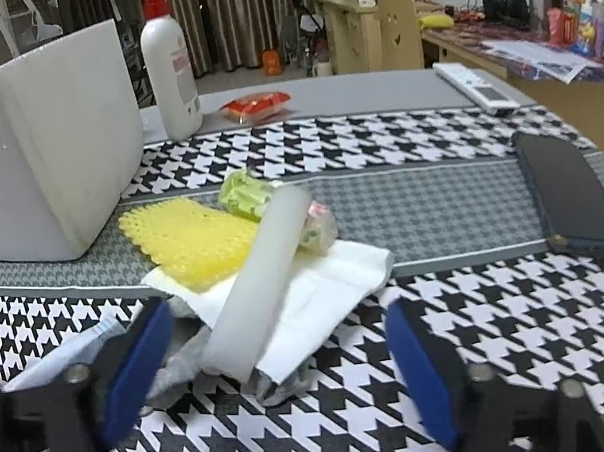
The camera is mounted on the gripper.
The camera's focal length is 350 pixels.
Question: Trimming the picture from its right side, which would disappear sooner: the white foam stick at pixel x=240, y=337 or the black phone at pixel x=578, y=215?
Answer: the black phone

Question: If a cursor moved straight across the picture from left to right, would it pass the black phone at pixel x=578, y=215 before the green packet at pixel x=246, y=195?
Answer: no

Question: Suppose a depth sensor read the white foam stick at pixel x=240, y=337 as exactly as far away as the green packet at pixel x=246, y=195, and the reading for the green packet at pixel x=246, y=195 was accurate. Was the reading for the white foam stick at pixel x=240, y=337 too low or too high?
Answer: too high

